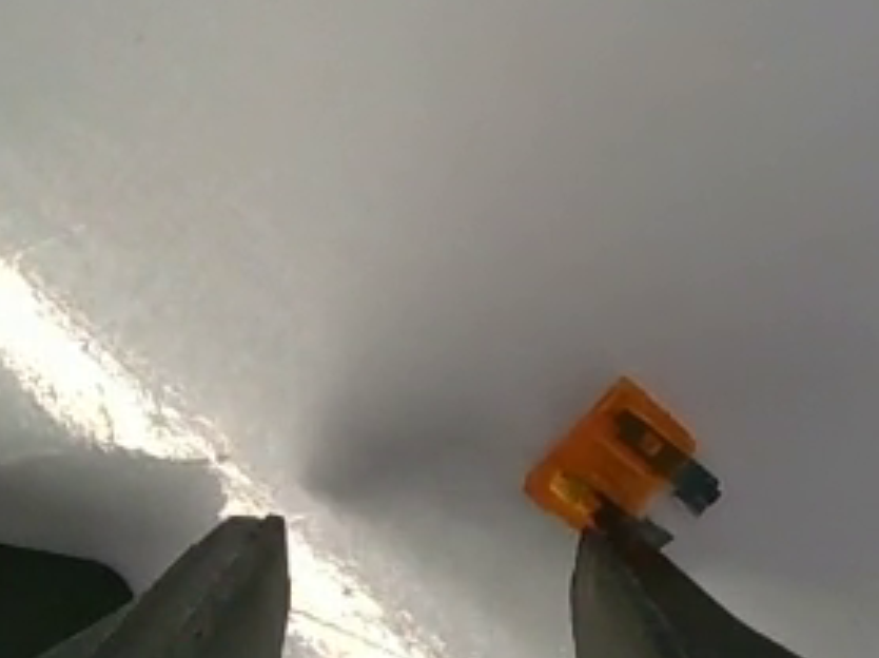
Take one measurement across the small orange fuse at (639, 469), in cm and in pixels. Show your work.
Real size ≈ 1.8 cm
Opposite edges: (580, 531), (681, 426)
Size in pixels = √((681 - 580)² + (531 - 426)²) = 146 px
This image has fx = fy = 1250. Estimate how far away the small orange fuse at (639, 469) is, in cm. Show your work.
Depth = focal length · real size / size in pixels = 1250 · 1.8 / 146 = 15.4 cm
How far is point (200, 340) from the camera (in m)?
0.15
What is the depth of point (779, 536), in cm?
14.9
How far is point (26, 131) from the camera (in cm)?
15.1
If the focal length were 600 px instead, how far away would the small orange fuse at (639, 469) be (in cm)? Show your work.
Depth = focal length · real size / size in pixels = 600 · 1.8 / 146 = 7.4 cm
